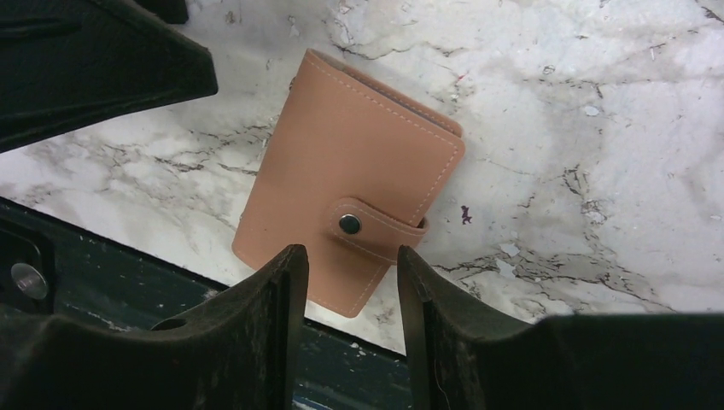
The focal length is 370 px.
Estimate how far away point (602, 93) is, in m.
0.140
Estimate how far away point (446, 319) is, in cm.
7.5
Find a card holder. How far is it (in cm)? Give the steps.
Location: (363, 155)
Edge pixels: (265, 153), (428, 229)
Span in the image = √((428 - 265)² + (229 - 153)²) = 180 px
True span ≈ 8.0 cm
Distance = focal length × true span / span in the image = 370 × 8.0 / 180 = 16.4 cm
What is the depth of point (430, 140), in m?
0.143
